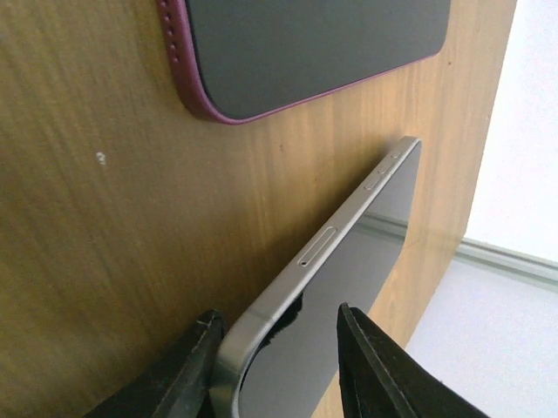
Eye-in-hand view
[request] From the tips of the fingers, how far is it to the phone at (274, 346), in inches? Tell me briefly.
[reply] About 0.5 inches straight-line.
